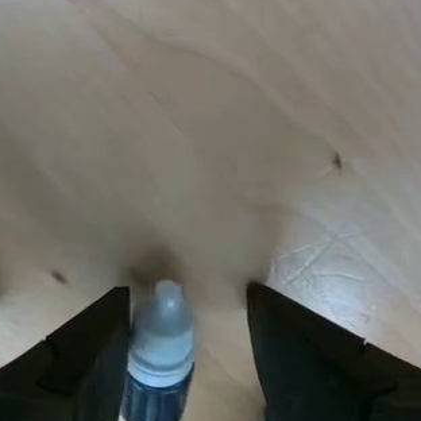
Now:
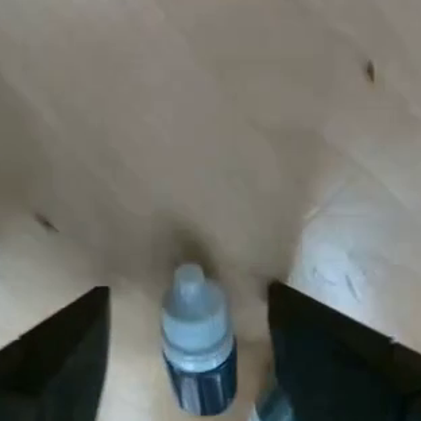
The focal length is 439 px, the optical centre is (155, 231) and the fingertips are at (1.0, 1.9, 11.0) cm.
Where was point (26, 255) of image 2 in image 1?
[40, 305]
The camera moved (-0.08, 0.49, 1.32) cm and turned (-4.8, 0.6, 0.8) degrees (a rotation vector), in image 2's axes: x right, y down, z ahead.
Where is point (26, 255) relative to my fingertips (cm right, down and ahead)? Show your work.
Match in image 1: (40, 305)
Lens distortion: small, but there's too little parallax to triangulate reliably
Depth ≈ 10.8 cm
Right of the camera = (x - centre x) * depth / focal length = (26 - 155) * 10.8 / 439 = -3.2 cm
Down from the camera = (y - centre y) * depth / focal length = (255 - 231) * 10.8 / 439 = 0.6 cm
Offset = (right, down, depth) - fingertips = (-3.2, 0.6, 10.8) - (1.0, 1.9, 11.0) = (-4.2, -1.3, -0.2) cm
Would the fingertips close on that exact spot? maybe
